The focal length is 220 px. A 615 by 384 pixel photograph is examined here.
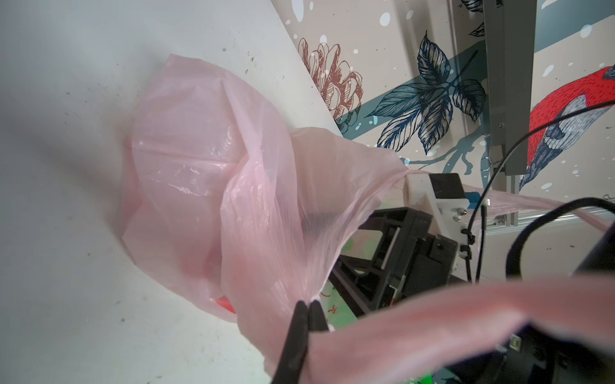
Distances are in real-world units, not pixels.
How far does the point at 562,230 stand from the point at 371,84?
805 millimetres

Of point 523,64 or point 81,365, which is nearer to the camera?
point 81,365

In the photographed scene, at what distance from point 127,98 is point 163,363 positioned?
7.46 inches

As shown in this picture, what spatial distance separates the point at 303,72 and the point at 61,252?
52.6 centimetres

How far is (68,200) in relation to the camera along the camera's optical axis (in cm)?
13.2

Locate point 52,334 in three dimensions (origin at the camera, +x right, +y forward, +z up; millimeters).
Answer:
(-136, 116, -74)

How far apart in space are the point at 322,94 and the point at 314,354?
62.6 centimetres

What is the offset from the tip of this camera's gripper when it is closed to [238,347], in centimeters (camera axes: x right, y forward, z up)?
(-6.4, 11.0, -9.1)

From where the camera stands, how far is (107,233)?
144mm

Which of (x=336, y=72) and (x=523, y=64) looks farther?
(x=336, y=72)

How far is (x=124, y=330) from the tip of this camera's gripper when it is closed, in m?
0.13

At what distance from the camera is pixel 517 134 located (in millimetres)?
446

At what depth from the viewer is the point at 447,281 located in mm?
133

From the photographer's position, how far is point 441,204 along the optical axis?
188 millimetres

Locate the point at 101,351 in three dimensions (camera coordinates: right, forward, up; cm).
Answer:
(-12.3, 12.9, -9.2)

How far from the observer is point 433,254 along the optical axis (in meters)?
0.14

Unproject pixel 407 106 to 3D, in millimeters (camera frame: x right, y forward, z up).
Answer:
(287, 613, 214)

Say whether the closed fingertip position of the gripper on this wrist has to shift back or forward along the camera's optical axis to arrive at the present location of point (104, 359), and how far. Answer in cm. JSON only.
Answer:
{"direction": "forward", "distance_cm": 3.5}

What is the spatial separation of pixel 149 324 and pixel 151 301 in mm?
14

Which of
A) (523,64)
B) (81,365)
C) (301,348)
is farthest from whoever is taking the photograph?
(523,64)

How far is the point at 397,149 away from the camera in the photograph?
0.71 metres

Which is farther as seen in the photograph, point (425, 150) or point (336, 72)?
point (425, 150)

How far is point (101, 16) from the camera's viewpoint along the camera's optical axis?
0.569 feet

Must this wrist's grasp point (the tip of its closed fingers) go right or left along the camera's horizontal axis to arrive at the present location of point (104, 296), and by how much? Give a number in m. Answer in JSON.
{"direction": "left", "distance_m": 0.126}

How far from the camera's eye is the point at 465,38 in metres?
0.49

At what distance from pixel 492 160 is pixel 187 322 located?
2.199 feet

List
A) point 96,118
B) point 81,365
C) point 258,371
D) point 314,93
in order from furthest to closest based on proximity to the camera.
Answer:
1. point 314,93
2. point 258,371
3. point 96,118
4. point 81,365
